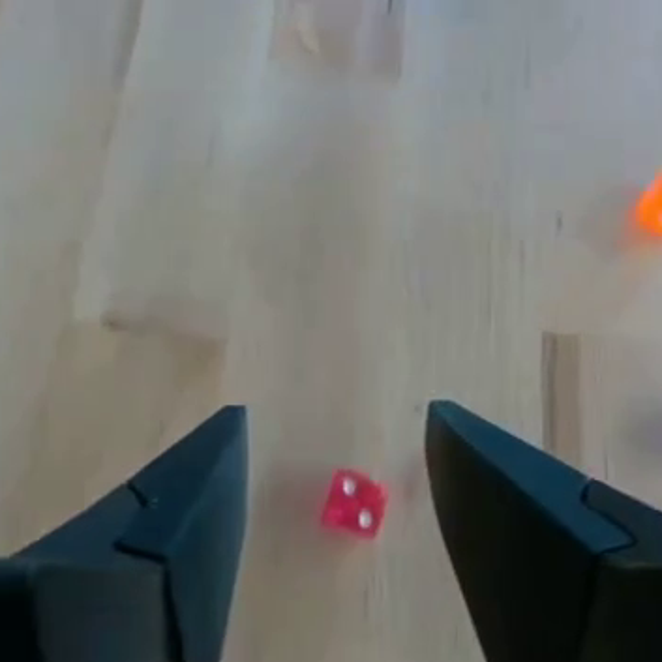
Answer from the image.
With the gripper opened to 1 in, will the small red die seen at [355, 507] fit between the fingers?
Yes
